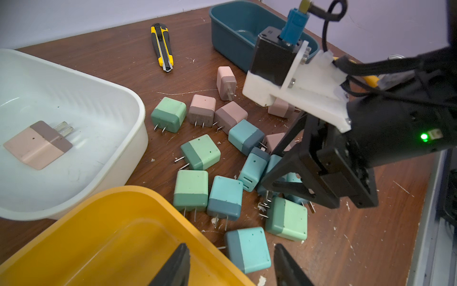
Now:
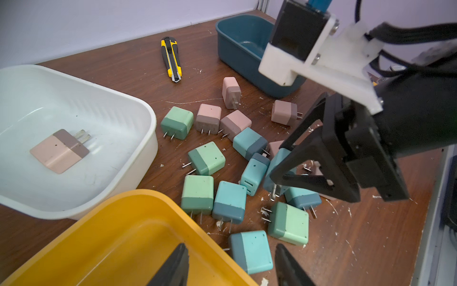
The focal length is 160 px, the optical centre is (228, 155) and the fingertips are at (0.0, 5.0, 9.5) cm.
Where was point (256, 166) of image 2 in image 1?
[256, 162]
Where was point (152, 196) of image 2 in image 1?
[142, 193]
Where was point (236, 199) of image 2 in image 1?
[232, 195]
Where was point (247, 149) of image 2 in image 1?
[244, 143]
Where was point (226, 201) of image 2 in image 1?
[222, 197]
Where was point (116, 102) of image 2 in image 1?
[102, 92]
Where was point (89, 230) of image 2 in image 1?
[71, 231]
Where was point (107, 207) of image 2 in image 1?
[92, 205]
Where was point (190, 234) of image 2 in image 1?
[184, 234]
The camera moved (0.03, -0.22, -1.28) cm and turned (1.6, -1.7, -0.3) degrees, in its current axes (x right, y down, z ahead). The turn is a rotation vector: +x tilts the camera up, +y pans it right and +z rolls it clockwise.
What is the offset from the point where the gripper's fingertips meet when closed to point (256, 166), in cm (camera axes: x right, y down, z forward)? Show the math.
In image 1: (256, 162)
Lens distortion: small
Corrected for the turn = (256, 162) rotated by (-1.6, 1.7, 0.3) degrees = (261, 167)
Shift in x = 261 - 256 = 5 px, too small to triangulate
Depth by eye: about 22.6 cm
Right of the camera = (x - centre x) * depth / focal length = (256 - 228) * 22.6 / 160 = 4.0 cm
Down from the camera = (y - centre y) * depth / focal length = (166 - 155) * 22.6 / 160 = 1.6 cm
From the fingertips = (right, down, depth) - fingertips = (4.0, 1.6, 22.6) - (0.0, 5.0, 9.5) = (4.0, -3.4, 13.1) cm
If I closed now, would that point be between the fingertips? no
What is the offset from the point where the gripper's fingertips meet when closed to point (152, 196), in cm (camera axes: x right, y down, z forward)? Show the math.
In image 1: (142, 193)
Lens distortion: small
Corrected for the turn = (142, 193) rotated by (-1.6, 1.7, 0.3) degrees = (147, 197)
Shift in x = 147 - 152 = -5 px, too small to triangulate
Depth by eye: about 16.4 cm
Right of the camera: about -7.8 cm
Down from the camera: about 3.9 cm
From the fingertips = (right, down, depth) - fingertips = (-7.8, 3.9, 16.4) - (0.0, 5.0, 9.5) = (-7.8, -1.1, 6.9) cm
If I closed now, would that point be between the fingertips? no
